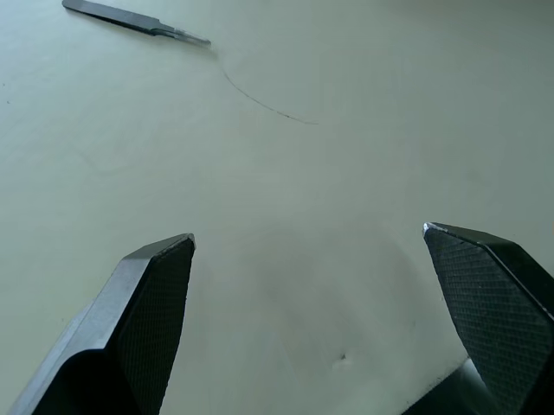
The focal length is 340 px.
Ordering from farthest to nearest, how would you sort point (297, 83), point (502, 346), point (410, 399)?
point (297, 83) → point (410, 399) → point (502, 346)

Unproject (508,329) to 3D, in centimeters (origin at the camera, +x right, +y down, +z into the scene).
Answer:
(4.5, 2.4, 6.5)

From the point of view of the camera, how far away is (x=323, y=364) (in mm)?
109

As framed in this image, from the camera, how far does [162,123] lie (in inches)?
6.33

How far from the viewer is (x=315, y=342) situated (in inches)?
4.42

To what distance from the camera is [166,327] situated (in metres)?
0.080

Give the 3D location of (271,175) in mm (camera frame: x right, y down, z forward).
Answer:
(-2, -13, 144)

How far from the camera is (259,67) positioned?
0.176 m

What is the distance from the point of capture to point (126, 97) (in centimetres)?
17.0

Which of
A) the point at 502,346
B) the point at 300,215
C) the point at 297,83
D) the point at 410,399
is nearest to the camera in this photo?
the point at 502,346

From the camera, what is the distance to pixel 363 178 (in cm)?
14.0

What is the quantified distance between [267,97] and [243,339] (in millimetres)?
112

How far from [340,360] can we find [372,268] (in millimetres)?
33

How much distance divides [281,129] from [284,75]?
0.034 m

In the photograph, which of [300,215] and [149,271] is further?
[300,215]

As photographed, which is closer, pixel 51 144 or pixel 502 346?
pixel 502 346

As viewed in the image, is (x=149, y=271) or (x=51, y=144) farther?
(x=51, y=144)

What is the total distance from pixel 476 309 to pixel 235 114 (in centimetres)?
12.8

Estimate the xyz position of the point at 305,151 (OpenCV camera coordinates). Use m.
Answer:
(0.012, -0.024, 0.151)

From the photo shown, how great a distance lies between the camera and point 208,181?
0.474ft

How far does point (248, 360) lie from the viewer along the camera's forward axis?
108mm
